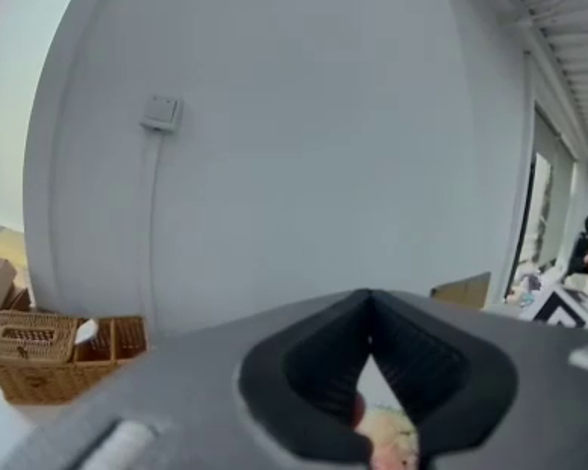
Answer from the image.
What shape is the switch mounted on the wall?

The switch is roughly square.

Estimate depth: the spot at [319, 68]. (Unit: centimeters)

~53.9 cm

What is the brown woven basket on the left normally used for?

Storing or carrying things

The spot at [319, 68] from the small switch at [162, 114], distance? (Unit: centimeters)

~43.3 cm

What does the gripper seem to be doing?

Reaching toward or grasping a small colourful object

